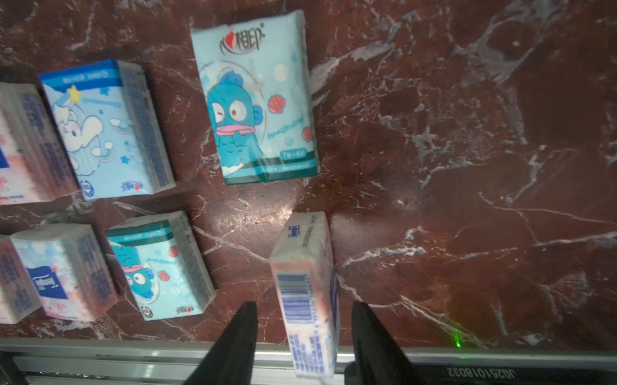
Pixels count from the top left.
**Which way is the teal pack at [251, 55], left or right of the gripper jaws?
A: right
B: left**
B

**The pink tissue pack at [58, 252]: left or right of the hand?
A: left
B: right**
A

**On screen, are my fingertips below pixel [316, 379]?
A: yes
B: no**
B

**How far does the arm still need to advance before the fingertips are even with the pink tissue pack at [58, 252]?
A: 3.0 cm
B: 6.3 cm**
B

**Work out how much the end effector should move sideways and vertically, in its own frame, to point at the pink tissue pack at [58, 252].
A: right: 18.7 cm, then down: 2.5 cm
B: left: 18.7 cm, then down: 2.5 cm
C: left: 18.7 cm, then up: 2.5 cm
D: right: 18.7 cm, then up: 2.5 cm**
B

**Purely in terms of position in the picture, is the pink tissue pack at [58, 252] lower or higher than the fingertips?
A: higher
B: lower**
A

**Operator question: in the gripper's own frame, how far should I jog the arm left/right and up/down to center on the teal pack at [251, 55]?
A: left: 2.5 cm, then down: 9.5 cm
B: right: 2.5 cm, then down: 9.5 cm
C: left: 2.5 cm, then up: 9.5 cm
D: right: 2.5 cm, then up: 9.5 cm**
C

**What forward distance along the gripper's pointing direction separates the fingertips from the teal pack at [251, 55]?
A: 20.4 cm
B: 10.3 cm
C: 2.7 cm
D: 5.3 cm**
D

